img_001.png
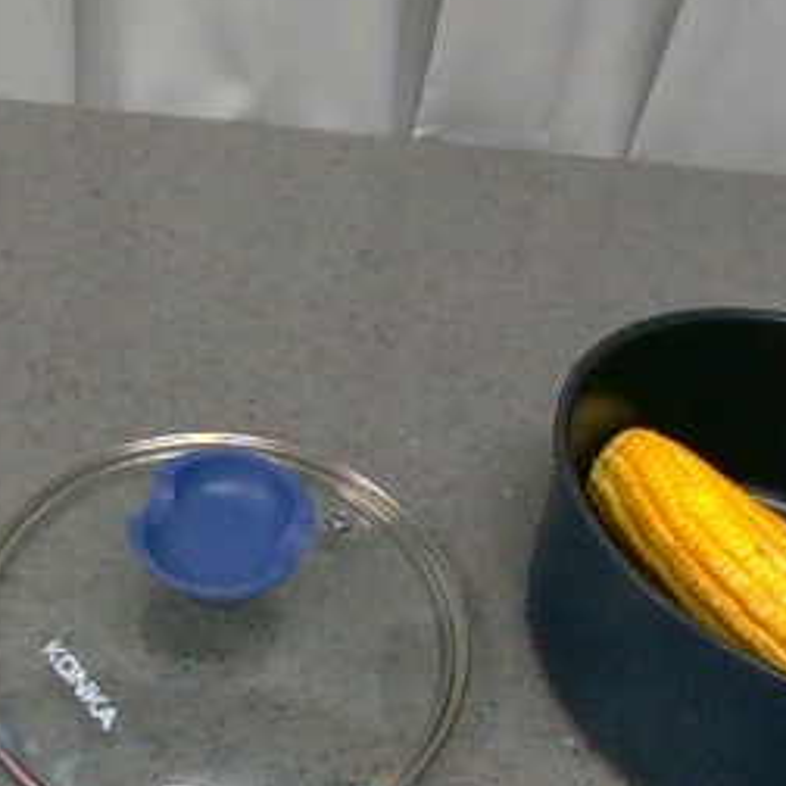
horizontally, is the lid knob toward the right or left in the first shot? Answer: left
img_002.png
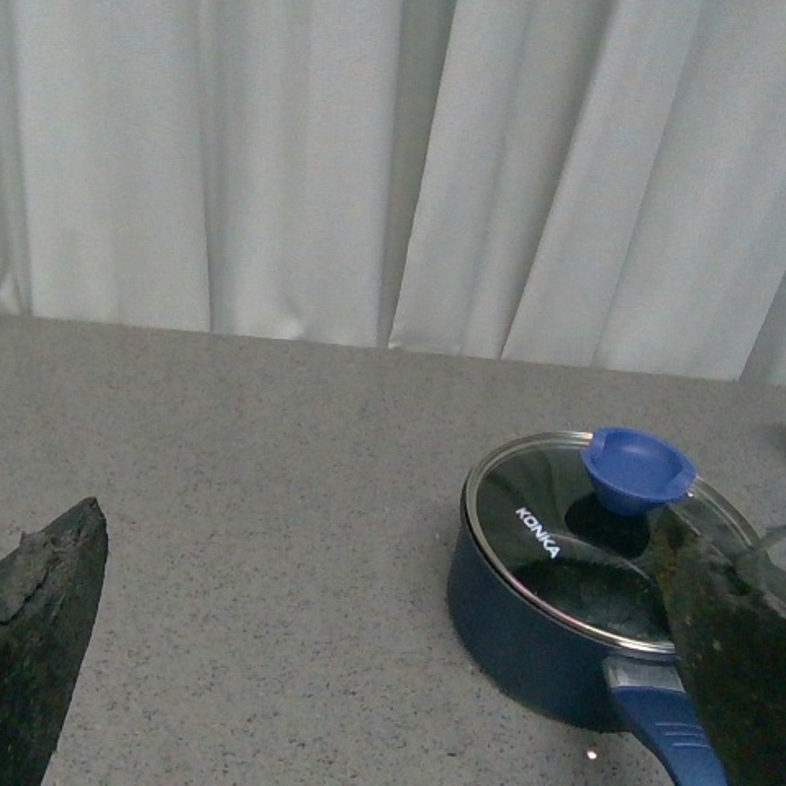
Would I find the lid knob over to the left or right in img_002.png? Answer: right
